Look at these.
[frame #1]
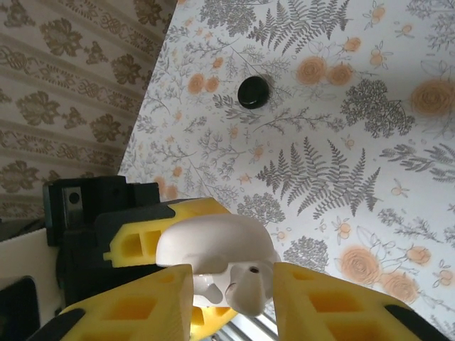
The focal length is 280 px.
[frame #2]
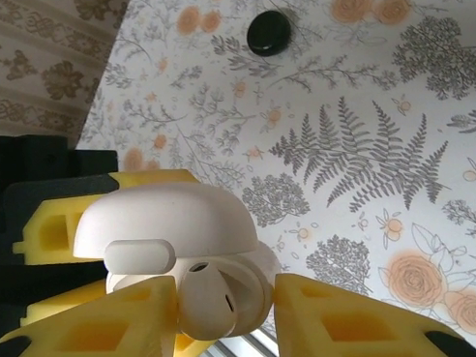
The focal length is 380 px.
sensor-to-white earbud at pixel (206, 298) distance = 81 mm.
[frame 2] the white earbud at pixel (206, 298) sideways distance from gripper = Left 4 mm.
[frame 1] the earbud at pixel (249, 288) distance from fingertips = 7 mm.
